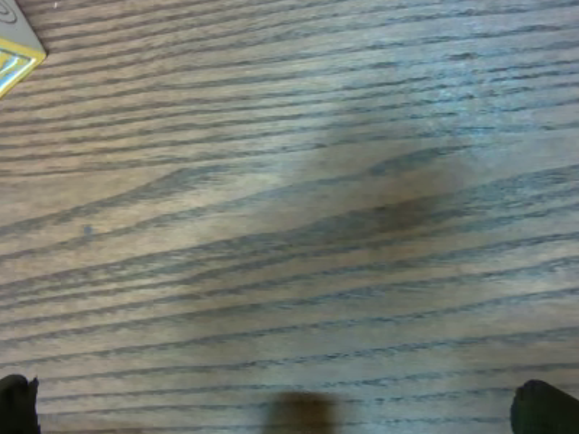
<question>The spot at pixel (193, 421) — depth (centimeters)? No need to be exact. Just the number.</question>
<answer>16</answer>
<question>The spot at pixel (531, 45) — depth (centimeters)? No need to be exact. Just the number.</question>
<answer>13</answer>
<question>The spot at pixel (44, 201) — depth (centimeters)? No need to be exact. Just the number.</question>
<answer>17</answer>
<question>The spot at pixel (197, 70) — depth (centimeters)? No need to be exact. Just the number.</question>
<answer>15</answer>
